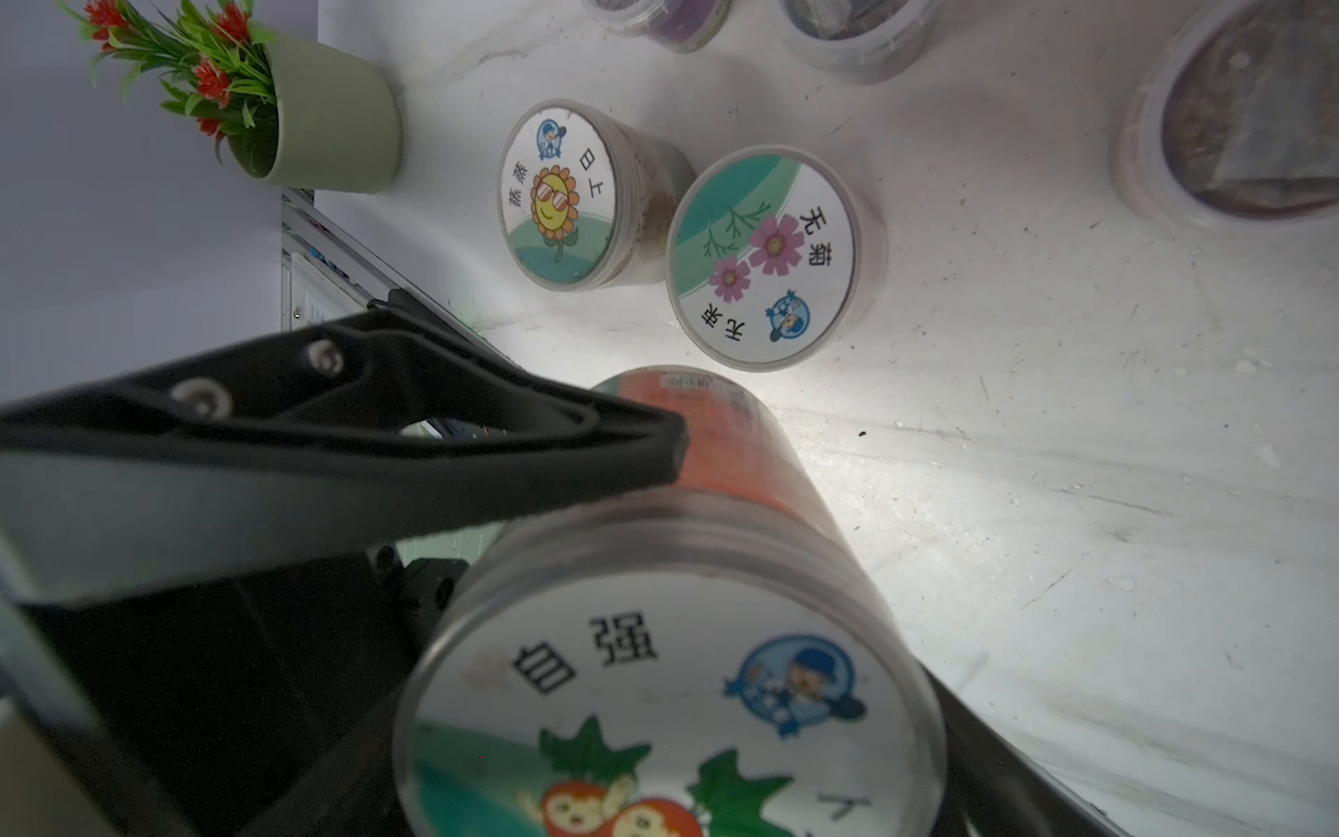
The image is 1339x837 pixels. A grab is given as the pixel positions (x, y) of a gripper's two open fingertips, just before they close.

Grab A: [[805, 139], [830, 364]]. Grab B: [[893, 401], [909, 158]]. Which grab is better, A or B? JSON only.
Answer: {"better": "A", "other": "slips"}

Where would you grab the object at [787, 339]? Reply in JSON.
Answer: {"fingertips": [[792, 373], [836, 147]]}

